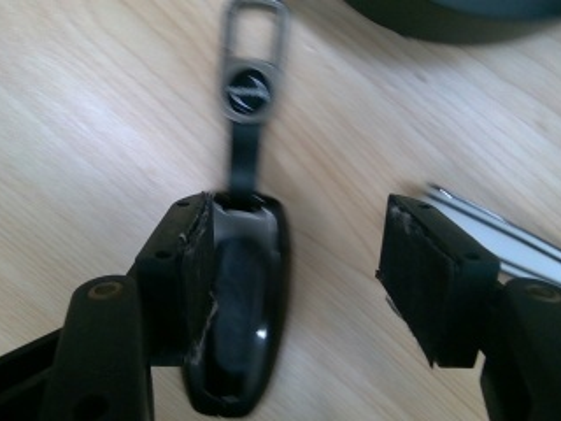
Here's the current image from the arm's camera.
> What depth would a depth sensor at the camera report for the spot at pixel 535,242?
About 128 millimeters
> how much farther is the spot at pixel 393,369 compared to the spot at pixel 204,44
About 23 millimeters
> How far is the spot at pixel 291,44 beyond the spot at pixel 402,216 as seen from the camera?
About 39 millimeters
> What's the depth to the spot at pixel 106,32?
About 133 millimeters
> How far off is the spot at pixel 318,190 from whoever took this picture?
About 143 millimeters
